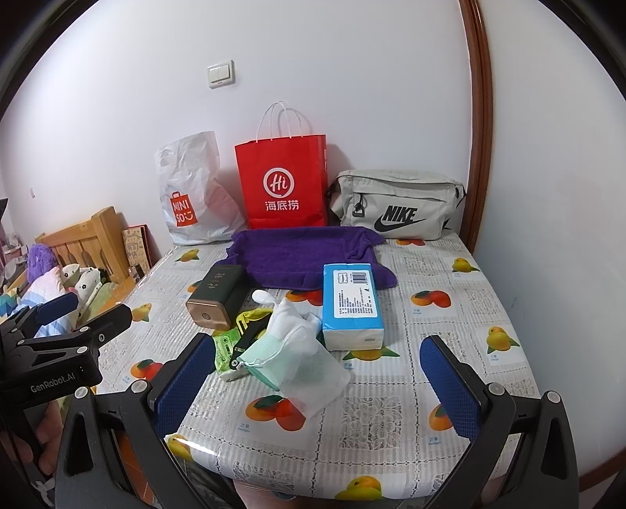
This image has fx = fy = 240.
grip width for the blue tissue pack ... 8.7cm.
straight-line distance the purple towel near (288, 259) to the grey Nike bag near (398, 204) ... 31.8cm.
